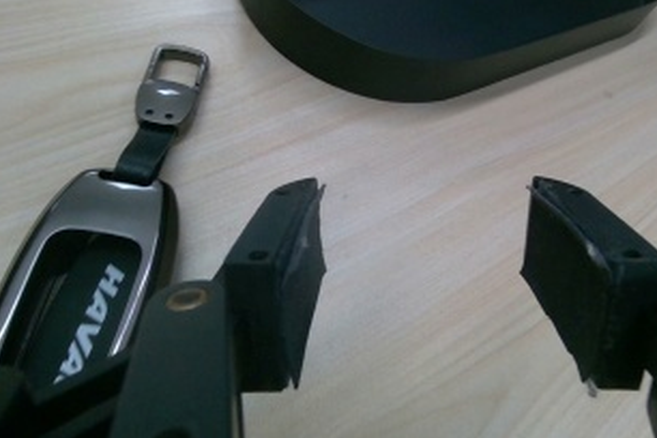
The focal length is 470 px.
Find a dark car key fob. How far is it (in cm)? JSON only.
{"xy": [91, 265], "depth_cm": 13.3}
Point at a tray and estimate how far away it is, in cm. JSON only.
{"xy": [413, 11], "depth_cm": 24.8}
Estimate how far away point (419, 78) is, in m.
0.20
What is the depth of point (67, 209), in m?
0.13
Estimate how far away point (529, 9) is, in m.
0.28
